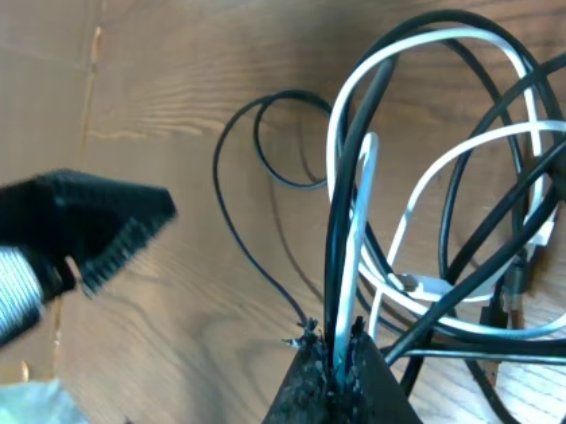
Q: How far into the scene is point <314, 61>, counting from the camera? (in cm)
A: It's 37.8 cm away.
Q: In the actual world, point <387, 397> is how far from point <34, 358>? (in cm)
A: 97.1 cm or so.
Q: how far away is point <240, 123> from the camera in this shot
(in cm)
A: Approximately 45.8 cm.
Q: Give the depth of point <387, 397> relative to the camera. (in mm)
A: 65 mm from the camera.
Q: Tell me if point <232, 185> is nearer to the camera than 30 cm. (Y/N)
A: N
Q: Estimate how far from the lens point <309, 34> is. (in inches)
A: 15.2 in.
